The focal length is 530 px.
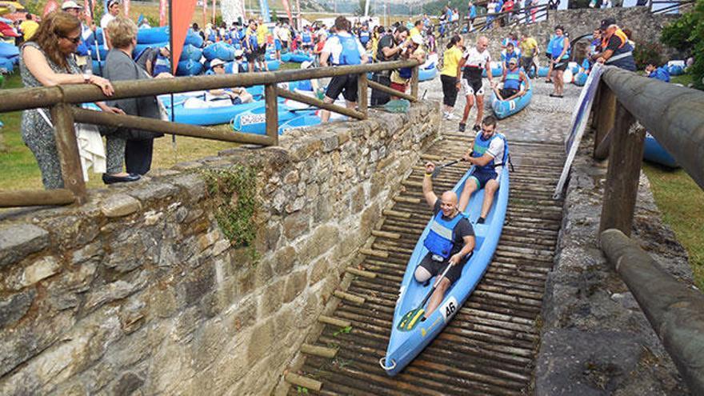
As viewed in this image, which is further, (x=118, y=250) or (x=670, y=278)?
(x=118, y=250)

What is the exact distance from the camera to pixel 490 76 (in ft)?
33.7

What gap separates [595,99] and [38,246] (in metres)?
7.37

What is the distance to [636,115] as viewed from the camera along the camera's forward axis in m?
2.35

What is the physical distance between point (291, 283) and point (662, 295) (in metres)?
3.99

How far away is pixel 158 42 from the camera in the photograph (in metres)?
16.8

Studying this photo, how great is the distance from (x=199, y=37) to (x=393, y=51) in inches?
409

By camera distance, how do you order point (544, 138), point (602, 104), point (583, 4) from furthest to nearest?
point (583, 4) > point (544, 138) > point (602, 104)

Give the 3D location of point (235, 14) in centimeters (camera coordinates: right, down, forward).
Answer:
(-546, -862, 2466)

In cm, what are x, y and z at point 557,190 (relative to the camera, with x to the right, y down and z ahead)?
(274, -11, 702)

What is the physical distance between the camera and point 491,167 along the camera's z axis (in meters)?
7.02

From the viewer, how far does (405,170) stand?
8133 millimetres

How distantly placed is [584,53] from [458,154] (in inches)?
521

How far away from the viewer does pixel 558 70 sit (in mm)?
13695

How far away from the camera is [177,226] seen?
12.3 ft

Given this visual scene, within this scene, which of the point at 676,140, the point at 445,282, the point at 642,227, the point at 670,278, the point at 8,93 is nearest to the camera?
the point at 676,140

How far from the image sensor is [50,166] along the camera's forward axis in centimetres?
334

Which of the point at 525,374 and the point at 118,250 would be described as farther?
the point at 525,374

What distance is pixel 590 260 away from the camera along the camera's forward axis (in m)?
3.72

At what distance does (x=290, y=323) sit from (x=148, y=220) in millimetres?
2409

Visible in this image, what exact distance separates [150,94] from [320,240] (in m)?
2.83

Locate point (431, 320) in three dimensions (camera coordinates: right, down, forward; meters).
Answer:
(0.79, 1.22, 5.23)
